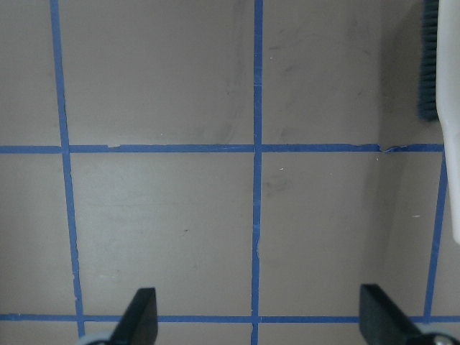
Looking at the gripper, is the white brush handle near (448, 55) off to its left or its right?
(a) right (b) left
a
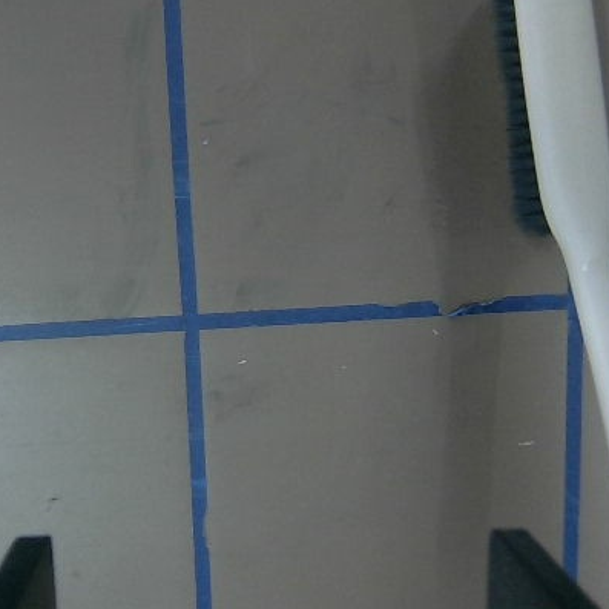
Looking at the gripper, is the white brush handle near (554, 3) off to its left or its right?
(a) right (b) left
a
